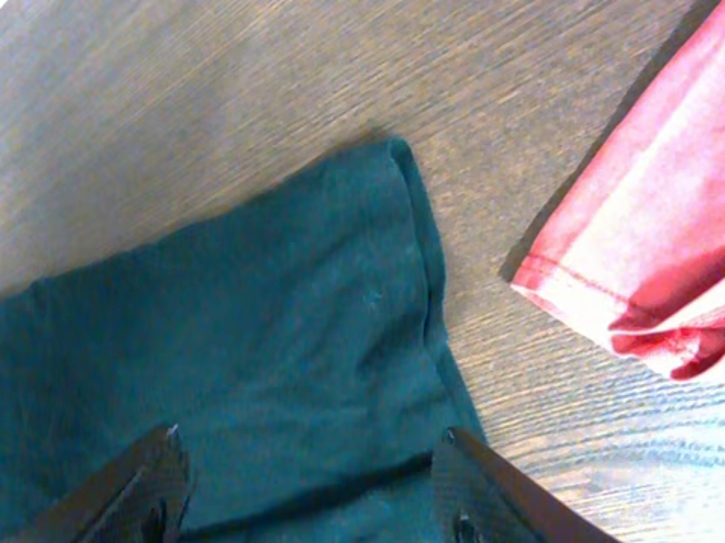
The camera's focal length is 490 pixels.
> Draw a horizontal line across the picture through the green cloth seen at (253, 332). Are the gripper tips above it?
no
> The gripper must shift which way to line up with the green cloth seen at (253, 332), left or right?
left
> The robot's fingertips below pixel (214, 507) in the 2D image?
no
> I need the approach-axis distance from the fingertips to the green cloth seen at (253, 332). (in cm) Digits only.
16.2
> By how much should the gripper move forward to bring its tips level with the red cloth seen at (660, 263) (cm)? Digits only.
10.3
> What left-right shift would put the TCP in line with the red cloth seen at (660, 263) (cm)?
13.7 to the right
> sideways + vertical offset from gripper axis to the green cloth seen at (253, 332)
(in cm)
3.1 to the left, then 7.2 down
